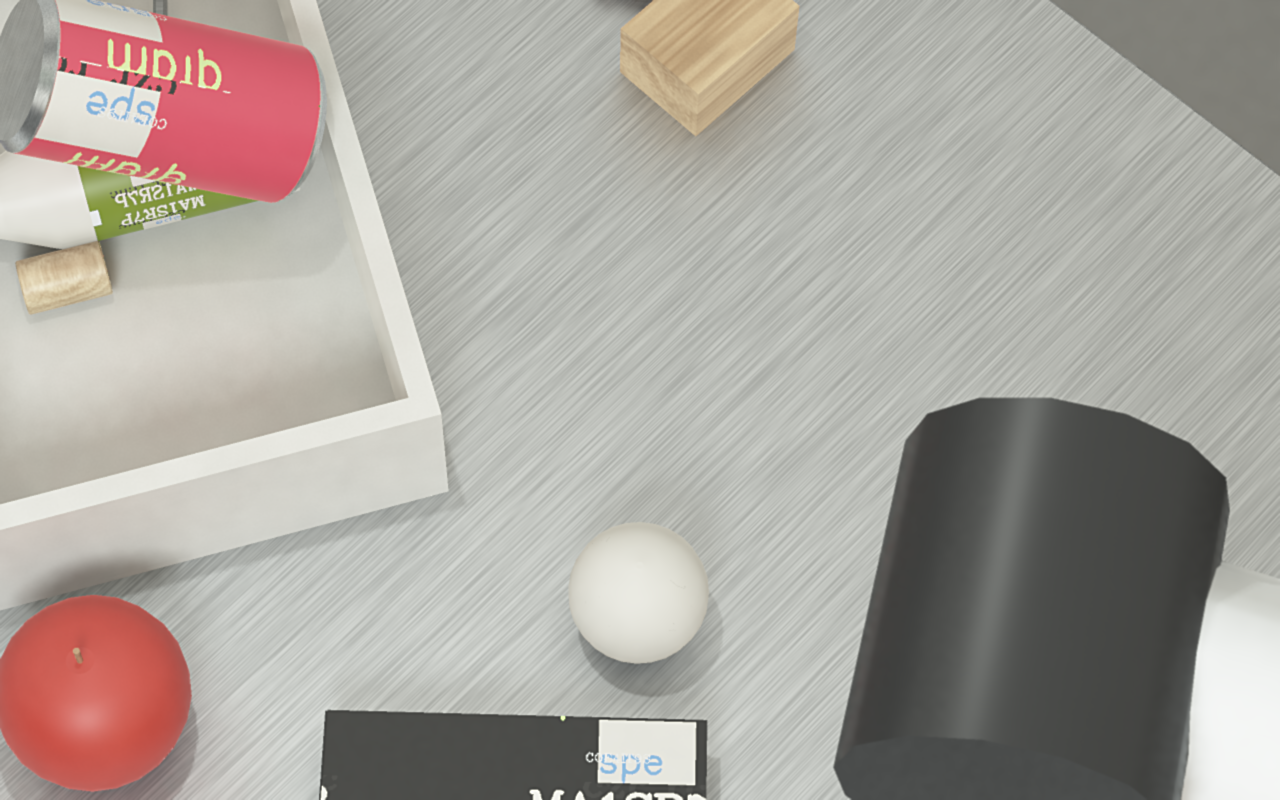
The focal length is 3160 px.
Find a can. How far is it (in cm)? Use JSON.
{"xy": [159, 98], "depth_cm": 124.4}
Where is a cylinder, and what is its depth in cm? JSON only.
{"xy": [63, 277], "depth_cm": 133.6}
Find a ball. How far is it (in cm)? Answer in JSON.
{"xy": [638, 592], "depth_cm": 124.6}
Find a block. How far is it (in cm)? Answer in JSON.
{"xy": [705, 52], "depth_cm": 137.7}
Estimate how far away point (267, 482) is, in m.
1.26
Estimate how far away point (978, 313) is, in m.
1.36
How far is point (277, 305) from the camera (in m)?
1.36
